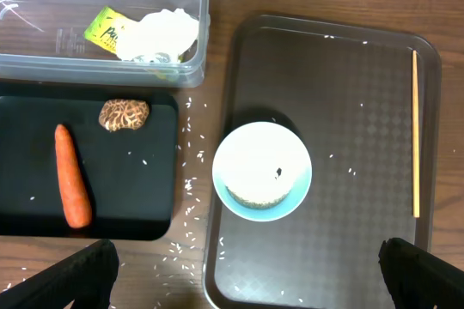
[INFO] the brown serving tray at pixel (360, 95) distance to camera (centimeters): 39.7
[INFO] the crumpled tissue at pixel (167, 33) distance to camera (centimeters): 36.6
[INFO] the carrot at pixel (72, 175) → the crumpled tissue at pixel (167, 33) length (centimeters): 21.9
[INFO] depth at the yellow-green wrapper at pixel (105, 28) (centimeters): 37.2
